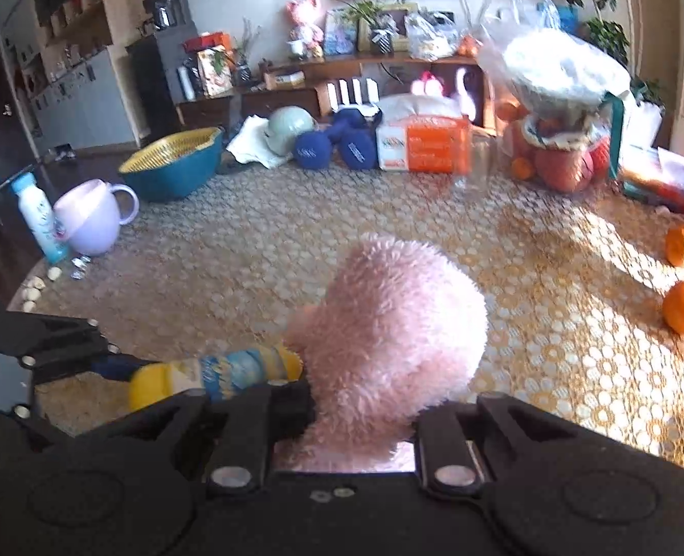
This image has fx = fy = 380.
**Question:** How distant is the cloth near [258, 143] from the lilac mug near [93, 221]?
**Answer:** approx 31.8 cm

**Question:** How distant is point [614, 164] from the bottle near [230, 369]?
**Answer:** approx 42.4 cm

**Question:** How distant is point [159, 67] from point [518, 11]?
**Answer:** approx 225.6 cm

